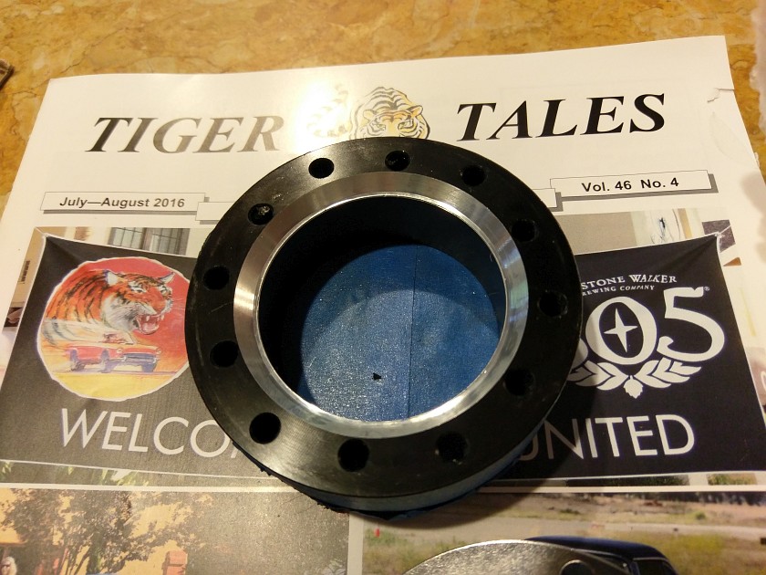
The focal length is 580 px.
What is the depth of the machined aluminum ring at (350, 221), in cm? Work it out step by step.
Edges: (184, 318), (583, 318)
Physical size ≈ 9.4 cm
Apparent size = 583 − 184 = 399 px
Depth = focal length × physical size ÷ apparent size = 580 × 9.4 ÷ 399 = 13.7 cm
